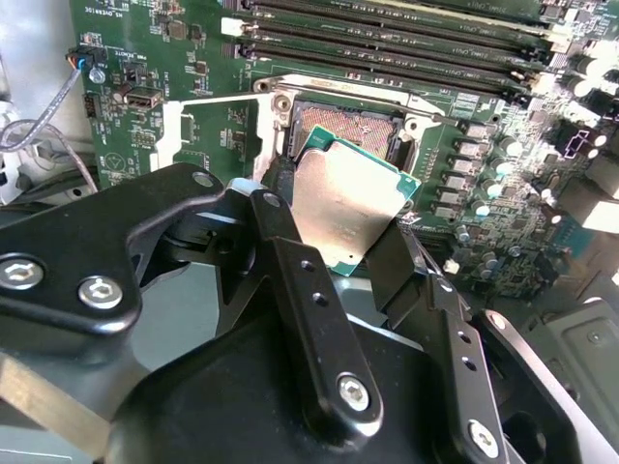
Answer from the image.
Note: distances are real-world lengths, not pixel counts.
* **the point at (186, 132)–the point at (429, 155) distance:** 14.0 cm
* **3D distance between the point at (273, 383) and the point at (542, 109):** 20.9 cm
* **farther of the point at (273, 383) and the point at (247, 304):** the point at (247, 304)
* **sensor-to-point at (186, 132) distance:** 21.8 cm
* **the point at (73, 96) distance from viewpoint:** 22.1 cm
